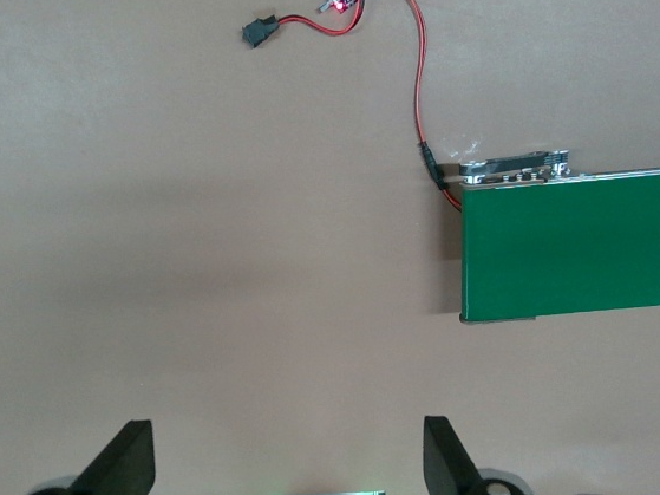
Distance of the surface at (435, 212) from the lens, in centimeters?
54.8 centimeters
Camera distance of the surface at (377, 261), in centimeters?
56.6 centimeters
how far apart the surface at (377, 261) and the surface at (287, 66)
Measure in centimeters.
24.7 centimeters
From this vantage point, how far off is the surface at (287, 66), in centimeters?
49.4 centimeters
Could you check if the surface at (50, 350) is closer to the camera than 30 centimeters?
No
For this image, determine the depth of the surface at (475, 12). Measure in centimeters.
48.2 centimeters
